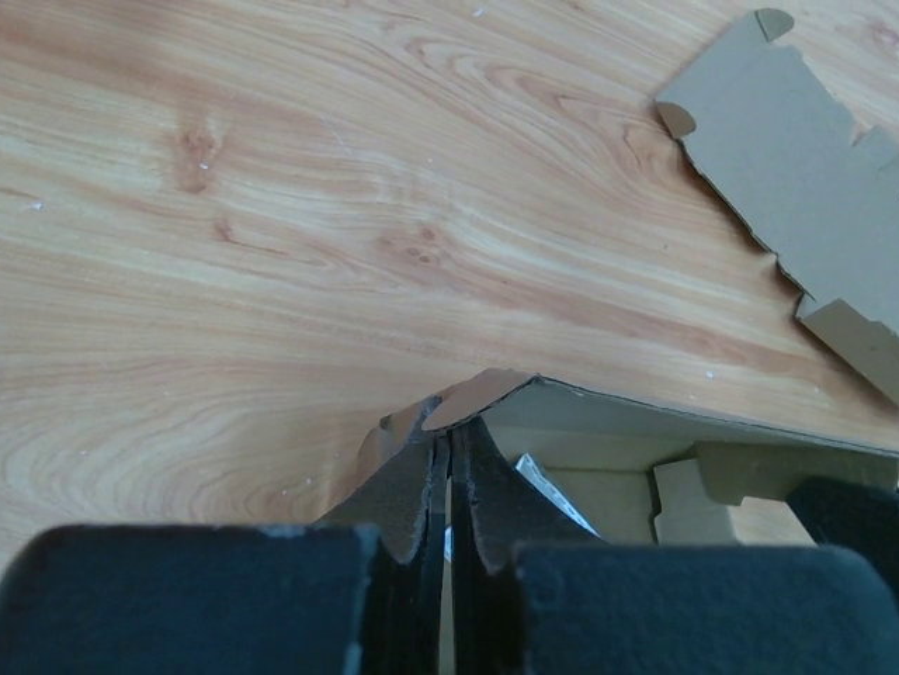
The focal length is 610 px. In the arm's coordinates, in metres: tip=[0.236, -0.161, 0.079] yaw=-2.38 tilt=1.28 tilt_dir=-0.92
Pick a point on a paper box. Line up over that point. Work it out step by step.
Paper box: at (875, 214)
Spot straight below the gripper: (374, 462)
Error right in the image: about 0.297 m
Error up in the image: about 0.168 m
Image right, in the arm's axes = (cos(yaw), sin(yaw)) = (cos(-2.38), sin(-2.38)) = (-0.724, -0.690)
Image up, in the arm's axes = (-sin(yaw), cos(yaw)) = (0.690, -0.724)
Move = error right * image right + error up * image up = 0.297 * (-0.724, -0.690) + 0.168 * (0.690, -0.724) = (-0.099, -0.327) m
Goal = tip + move = (0.236, -0.161) + (-0.099, -0.327) = (0.137, -0.488) m
Length of the move = sqrt((-0.099)^2 + (-0.327)^2) = 0.342 m
Lined up before moving (within 0.02 m)? 0.342 >= 0.02, so no
